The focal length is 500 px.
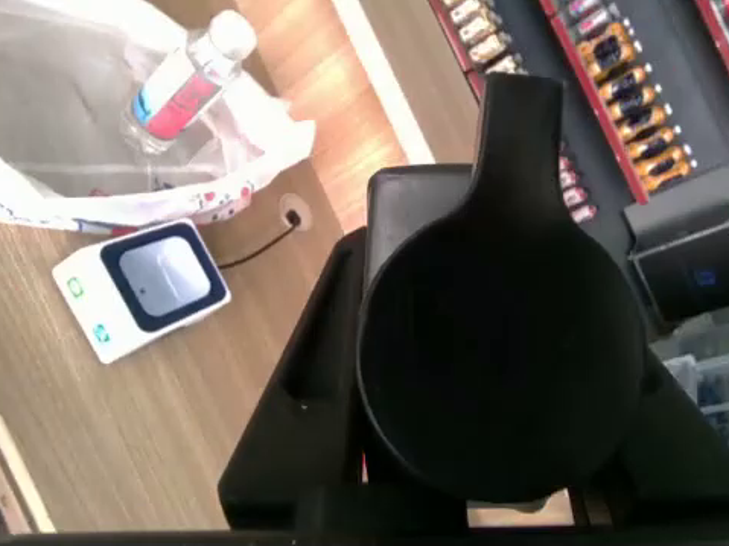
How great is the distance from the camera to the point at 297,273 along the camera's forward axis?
608mm

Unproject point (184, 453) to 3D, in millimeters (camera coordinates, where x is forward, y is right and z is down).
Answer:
(447, -156, 158)

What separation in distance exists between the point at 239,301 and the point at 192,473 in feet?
0.57

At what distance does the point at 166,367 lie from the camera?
1.514ft

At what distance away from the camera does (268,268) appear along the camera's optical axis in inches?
22.73

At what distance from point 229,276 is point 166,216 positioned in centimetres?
8.6

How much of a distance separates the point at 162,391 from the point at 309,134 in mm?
324

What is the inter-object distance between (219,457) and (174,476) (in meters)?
0.04

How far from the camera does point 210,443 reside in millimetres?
467

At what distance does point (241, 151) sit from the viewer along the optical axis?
61.3 cm

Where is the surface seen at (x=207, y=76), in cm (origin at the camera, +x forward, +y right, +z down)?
(47.5, -14.6, -18.4)

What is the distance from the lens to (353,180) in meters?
0.58

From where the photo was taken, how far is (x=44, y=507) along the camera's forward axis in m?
0.37

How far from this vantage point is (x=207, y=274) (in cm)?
50.1

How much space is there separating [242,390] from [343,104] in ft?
1.07

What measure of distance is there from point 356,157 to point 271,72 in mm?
151

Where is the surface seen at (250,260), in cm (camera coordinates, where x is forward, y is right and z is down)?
(56.3, -12.5, -1.4)

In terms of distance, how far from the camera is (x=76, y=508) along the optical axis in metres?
0.38
